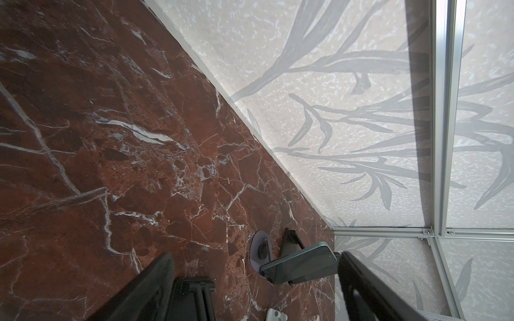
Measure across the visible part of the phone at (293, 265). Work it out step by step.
Real size ≈ 14.5 cm
Opposite edges: (265, 277), (332, 251)
Apparent size = √((332 - 265)² + (277 - 251)²) = 72 px
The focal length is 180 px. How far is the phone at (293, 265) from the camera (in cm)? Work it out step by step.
Depth = focal length · real size / apparent size = 180 · 14.5 / 72 = 36.2 cm
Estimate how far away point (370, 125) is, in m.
0.44
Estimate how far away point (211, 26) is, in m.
0.36
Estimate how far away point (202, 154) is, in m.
0.35
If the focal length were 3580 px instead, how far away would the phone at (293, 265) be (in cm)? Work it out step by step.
Depth = focal length · real size / apparent size = 3580 · 14.5 / 72 = 721.0 cm
